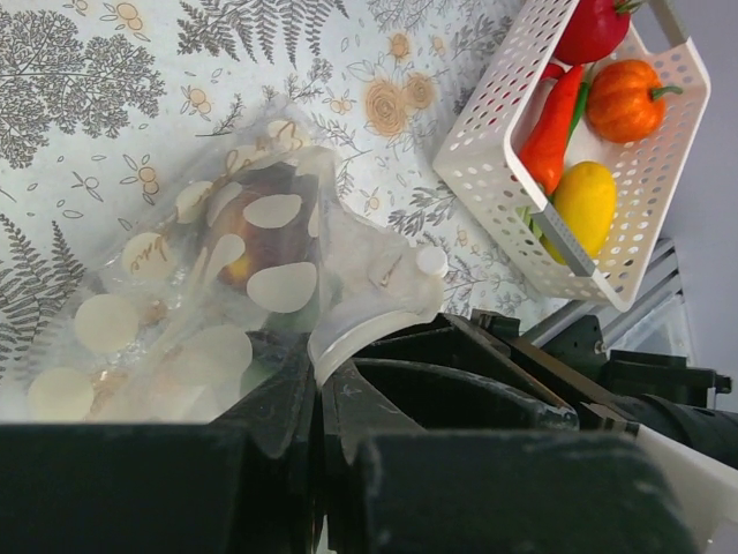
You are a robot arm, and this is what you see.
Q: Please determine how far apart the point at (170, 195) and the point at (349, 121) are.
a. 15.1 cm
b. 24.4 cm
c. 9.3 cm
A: a
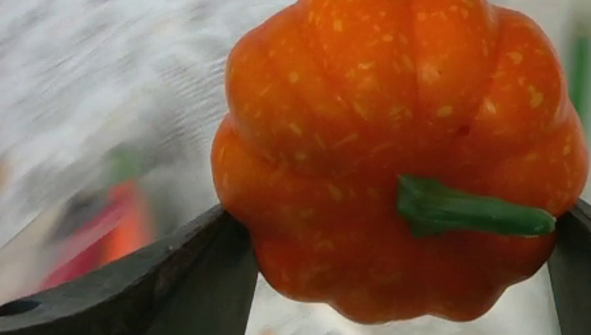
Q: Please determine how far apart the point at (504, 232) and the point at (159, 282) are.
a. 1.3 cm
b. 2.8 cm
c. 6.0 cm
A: c
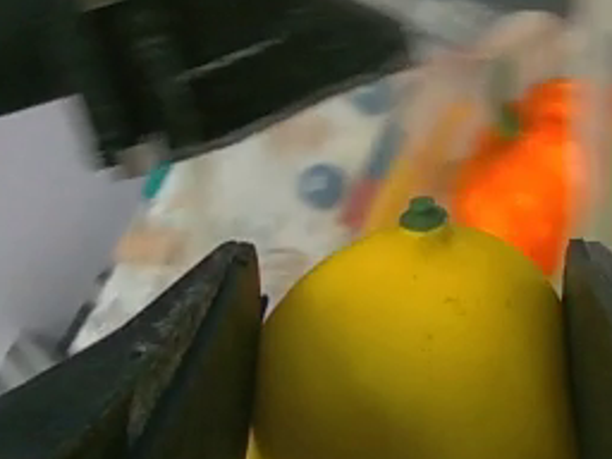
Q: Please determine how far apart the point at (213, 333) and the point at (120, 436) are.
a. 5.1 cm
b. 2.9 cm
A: b
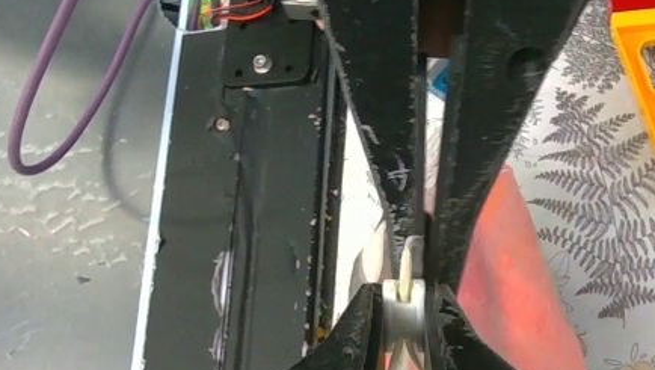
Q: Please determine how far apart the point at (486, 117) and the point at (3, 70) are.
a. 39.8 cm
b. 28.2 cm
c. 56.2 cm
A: c
